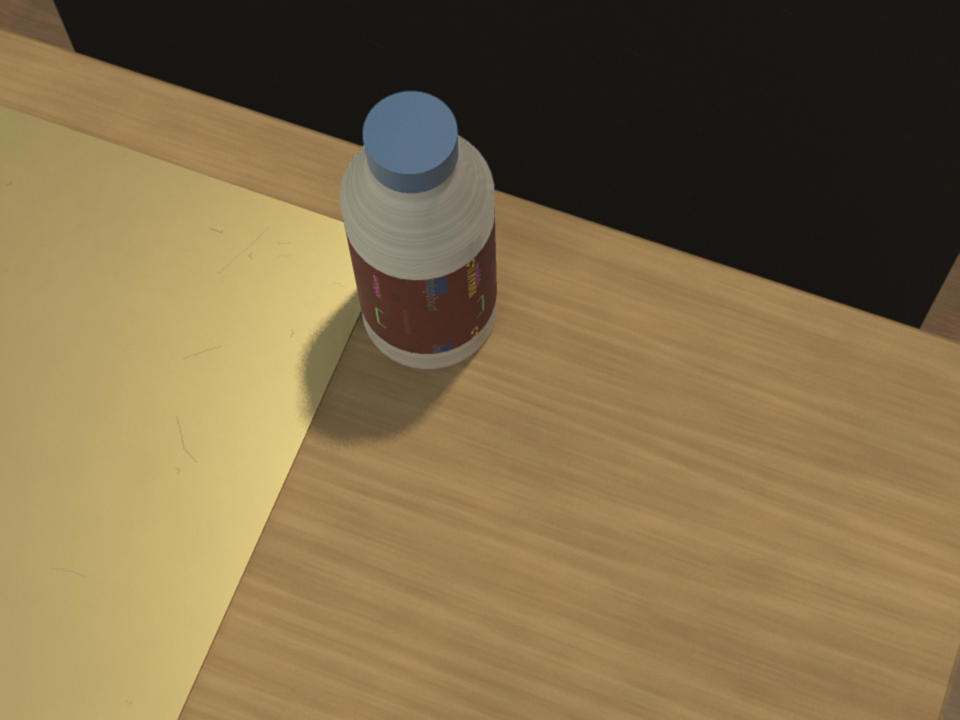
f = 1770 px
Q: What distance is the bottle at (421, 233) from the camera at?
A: 58.1 centimetres
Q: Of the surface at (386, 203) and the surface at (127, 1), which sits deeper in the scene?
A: the surface at (127, 1)
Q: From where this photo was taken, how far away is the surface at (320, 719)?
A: 62.8 centimetres
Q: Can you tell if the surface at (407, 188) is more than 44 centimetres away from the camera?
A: yes
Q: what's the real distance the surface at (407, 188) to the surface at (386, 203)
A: 1.4 centimetres
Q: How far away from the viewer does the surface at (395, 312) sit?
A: 63.1 centimetres
